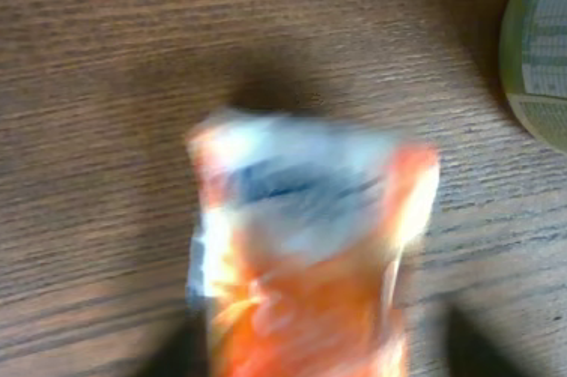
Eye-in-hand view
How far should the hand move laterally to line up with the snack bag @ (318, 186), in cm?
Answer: left: 0.2 centimeters
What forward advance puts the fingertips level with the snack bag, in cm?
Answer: 2.0 centimeters
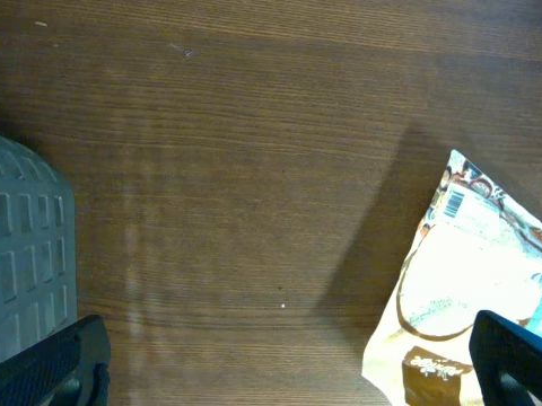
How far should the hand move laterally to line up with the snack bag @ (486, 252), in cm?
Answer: right: 16.7 centimeters
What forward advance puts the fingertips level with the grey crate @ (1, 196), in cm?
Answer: 12.3 centimeters
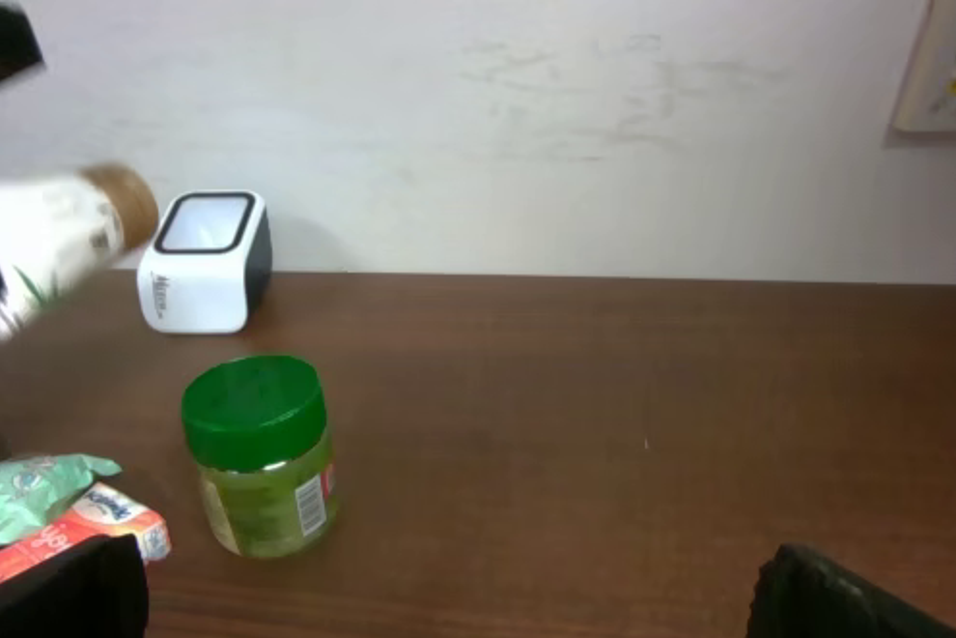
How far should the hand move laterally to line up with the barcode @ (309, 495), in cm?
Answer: left: 6.4 centimeters
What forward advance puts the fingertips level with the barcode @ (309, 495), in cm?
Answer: 17.5 centimeters
